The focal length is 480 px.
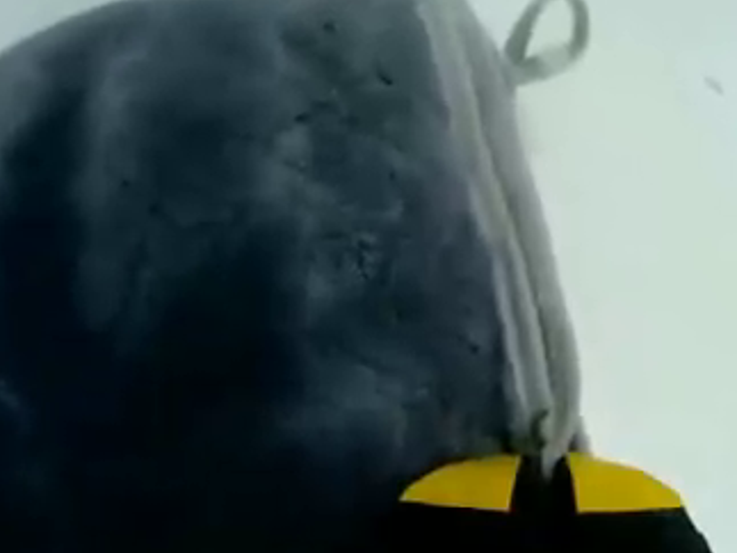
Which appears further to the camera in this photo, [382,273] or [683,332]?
[683,332]

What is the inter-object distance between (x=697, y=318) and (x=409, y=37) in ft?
0.47

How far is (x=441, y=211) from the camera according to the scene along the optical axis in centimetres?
12.7

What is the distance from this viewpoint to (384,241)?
125mm

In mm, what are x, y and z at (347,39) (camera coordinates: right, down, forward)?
(-11, -75, 145)

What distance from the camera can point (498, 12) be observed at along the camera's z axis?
0.18 m

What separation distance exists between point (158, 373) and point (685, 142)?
0.732ft

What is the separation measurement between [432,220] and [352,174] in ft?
0.08

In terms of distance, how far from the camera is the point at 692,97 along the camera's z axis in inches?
7.56

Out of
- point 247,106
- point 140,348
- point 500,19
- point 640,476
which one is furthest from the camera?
point 500,19

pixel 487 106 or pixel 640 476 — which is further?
pixel 487 106

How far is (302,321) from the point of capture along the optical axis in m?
0.12

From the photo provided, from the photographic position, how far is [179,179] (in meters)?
0.13

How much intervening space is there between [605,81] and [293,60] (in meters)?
0.14

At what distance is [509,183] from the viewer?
0.430ft

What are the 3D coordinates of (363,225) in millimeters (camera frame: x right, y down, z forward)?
(-1, -13, 127)

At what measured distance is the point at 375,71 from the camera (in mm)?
140

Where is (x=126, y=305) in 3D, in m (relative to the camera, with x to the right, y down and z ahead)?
(-0.066, 0.008, 0.118)

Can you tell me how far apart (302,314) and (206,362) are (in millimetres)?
28

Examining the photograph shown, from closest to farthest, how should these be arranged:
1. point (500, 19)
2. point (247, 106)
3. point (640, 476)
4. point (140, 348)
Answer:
point (640, 476), point (140, 348), point (247, 106), point (500, 19)

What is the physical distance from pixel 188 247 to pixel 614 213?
0.466 ft

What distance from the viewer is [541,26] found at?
0.18 meters
